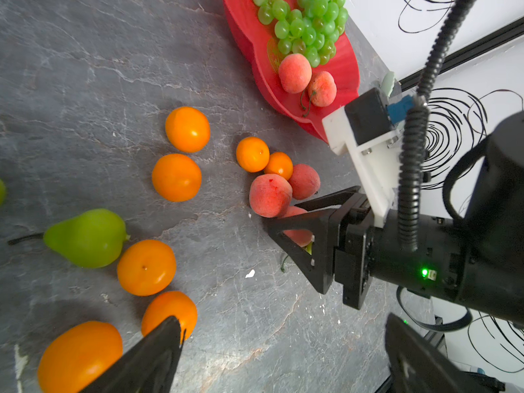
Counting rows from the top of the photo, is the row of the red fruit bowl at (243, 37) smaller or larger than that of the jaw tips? Smaller.
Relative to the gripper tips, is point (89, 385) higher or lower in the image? Lower.
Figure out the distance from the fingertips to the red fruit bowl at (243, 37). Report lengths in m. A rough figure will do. 0.21 meters.
